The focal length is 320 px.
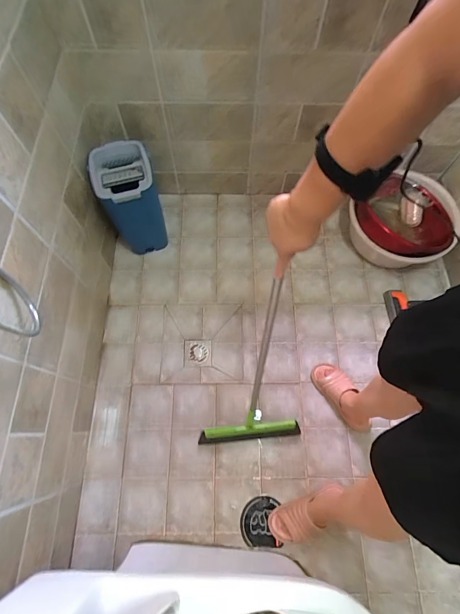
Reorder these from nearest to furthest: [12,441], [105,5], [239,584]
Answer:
1. [239,584]
2. [12,441]
3. [105,5]

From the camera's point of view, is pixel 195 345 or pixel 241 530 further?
pixel 195 345

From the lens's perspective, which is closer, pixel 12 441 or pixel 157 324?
pixel 12 441

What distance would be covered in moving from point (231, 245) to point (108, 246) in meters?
0.486

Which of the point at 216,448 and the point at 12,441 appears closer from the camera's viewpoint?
the point at 12,441

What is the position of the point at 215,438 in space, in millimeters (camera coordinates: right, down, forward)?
(-48, 431, 1061)

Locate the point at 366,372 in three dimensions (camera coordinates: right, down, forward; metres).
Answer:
(0.493, 0.236, 1.171)

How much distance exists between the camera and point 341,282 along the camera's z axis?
127.7 cm

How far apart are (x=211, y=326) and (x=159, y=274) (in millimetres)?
306

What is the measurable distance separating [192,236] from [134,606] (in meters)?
1.172

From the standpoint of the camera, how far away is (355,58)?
94.9 centimetres

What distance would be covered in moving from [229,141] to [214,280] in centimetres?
50.7

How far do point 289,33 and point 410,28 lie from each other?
760 mm

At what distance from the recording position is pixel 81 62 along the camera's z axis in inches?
36.78

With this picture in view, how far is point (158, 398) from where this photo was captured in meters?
1.149

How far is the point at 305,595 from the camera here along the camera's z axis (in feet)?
2.006

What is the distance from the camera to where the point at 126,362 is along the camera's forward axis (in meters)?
1.166

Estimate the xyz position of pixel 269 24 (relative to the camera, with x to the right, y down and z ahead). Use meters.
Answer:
(0.101, -0.711, 0.817)

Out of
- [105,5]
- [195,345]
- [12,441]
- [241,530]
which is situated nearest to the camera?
[12,441]

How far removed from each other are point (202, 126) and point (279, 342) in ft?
2.626

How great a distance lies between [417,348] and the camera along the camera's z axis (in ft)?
1.711

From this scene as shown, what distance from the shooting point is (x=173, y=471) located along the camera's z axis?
1054mm

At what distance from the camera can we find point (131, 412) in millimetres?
1111
